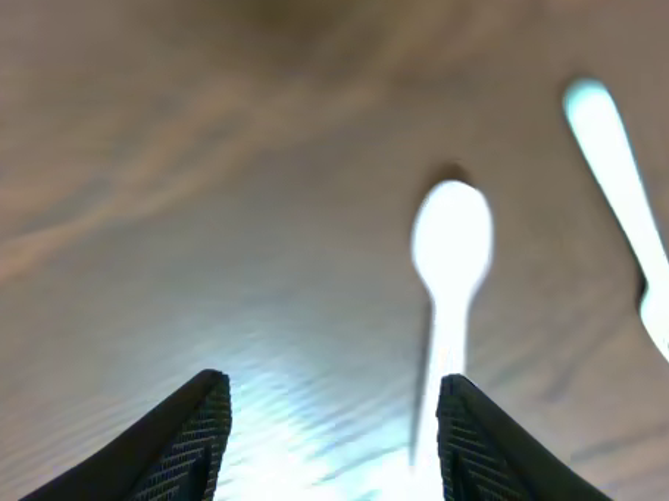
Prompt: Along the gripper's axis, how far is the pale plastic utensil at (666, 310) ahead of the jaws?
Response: ~13.1 centimeters

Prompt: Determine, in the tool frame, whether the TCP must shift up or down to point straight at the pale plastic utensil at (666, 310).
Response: Down

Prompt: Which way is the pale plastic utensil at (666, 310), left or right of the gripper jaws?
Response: Right

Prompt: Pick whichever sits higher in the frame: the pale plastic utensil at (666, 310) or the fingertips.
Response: The pale plastic utensil at (666, 310)

